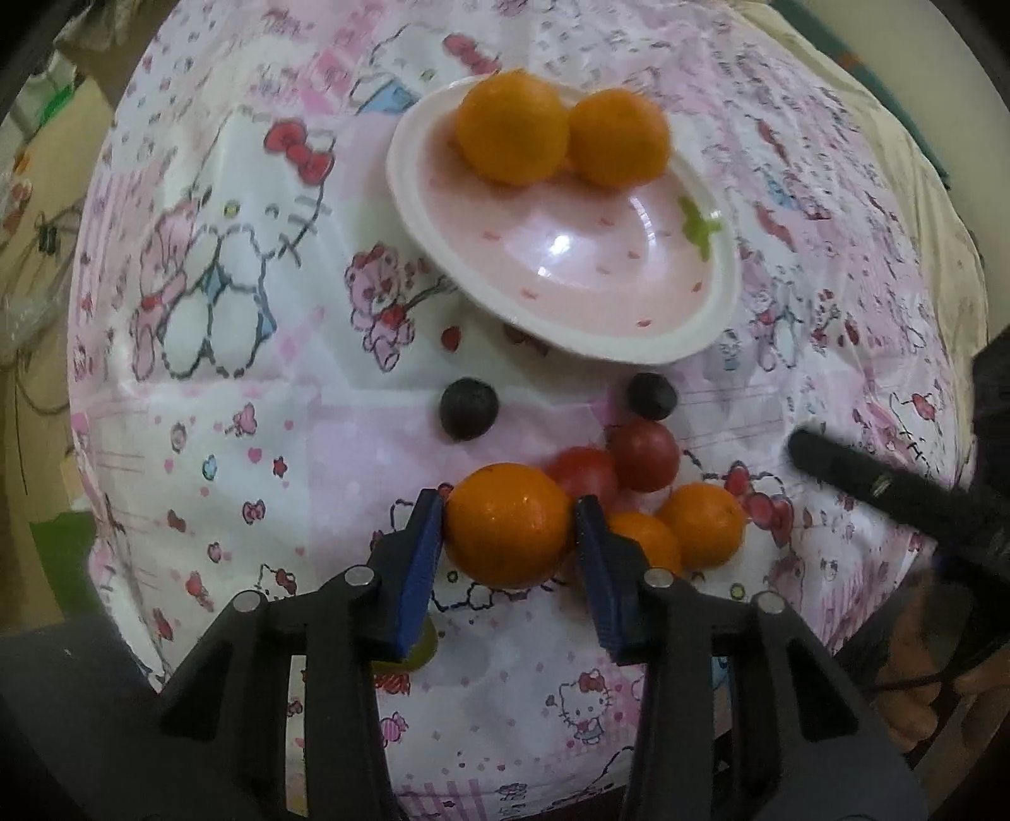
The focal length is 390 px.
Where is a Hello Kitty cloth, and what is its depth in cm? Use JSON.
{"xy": [268, 346], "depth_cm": 12.3}
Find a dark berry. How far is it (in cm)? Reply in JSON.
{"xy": [468, 408], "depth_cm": 14.6}
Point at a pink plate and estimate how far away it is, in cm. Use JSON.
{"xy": [605, 275], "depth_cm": 18.8}
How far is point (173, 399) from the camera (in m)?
0.106
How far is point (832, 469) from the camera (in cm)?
9.4
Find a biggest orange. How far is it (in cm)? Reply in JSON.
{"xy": [506, 514], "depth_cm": 10.6}
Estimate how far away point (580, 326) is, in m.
0.162
